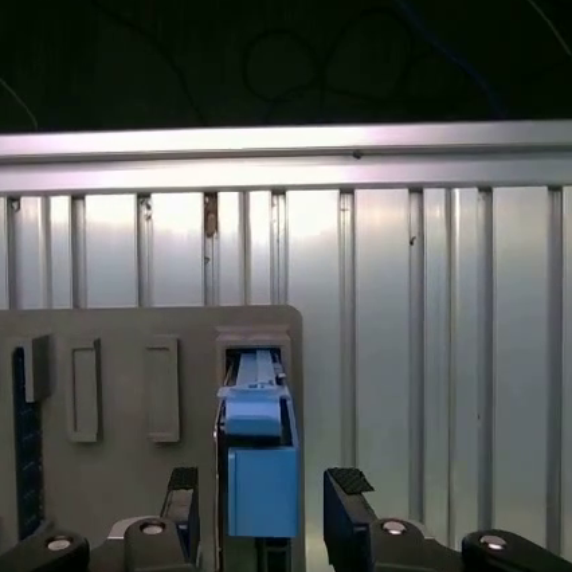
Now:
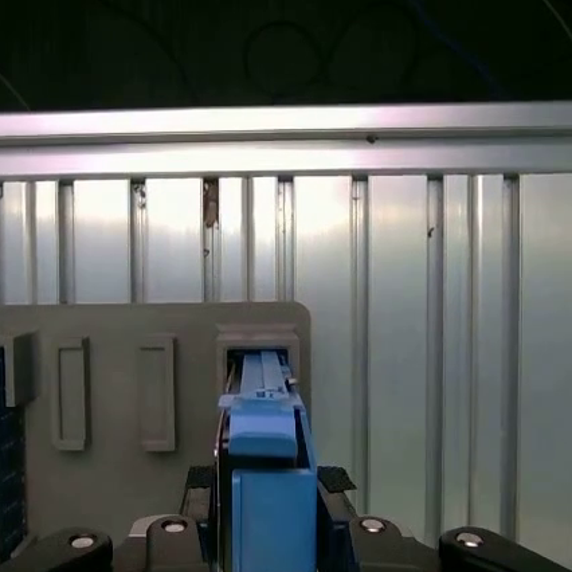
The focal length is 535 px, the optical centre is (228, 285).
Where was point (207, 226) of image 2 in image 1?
[207, 236]
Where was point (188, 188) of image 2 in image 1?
[190, 201]
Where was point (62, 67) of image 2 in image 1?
[65, 76]
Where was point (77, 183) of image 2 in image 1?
[88, 197]
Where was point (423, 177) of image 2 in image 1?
[405, 191]
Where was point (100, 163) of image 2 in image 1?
[109, 179]
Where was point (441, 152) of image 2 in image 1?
[420, 167]
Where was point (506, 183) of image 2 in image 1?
[481, 195]
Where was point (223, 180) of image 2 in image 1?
[222, 194]
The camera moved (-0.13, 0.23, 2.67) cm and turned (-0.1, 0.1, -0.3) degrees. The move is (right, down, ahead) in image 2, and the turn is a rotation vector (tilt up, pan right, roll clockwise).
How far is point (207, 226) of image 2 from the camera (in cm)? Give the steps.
Match in image 1: (207, 236)
Lens distortion: small
Without the rotation = (207, 236) rotated by (0.1, -0.1, 0.3) degrees = (206, 235)
Disparity in y = 235 - 226 = 9 px, too small to triangulate
Depth by eye ≈ 29.0 cm
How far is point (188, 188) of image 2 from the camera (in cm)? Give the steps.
Match in image 1: (190, 201)
Lens distortion: small
Without the rotation = (190, 201) rotated by (0.1, -0.1, 0.3) degrees = (189, 200)
Disparity in y = 200 - 188 = 12 px
Pixels from centre = 200 - 285 = -85 px
Depth = (focal length × move down - pixels from centre × move ahead) / disparity = (535 × 0.23 - (-85) × 2.67) / 12 = (123.05 - (-226.95)) / 12 = 350 / 12 = 29.2 cm
